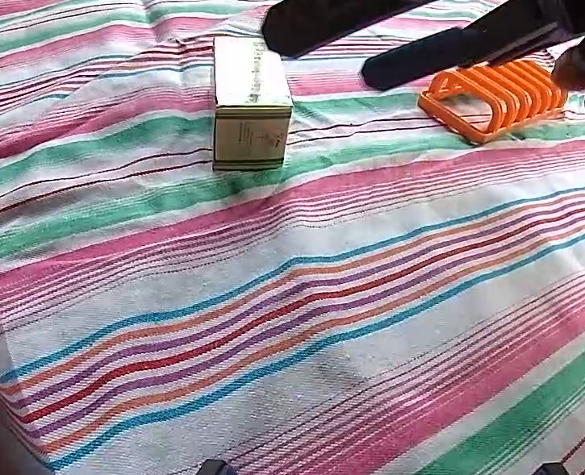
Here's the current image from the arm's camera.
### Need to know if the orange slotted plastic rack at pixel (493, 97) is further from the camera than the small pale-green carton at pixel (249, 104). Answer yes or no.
Yes.

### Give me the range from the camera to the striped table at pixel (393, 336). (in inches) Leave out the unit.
6.1

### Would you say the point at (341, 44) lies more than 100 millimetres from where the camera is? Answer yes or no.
Yes.

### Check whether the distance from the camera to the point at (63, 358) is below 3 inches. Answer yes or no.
No.

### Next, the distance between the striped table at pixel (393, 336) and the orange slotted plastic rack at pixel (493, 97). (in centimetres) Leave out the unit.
18.7

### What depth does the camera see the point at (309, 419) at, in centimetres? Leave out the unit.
13.0

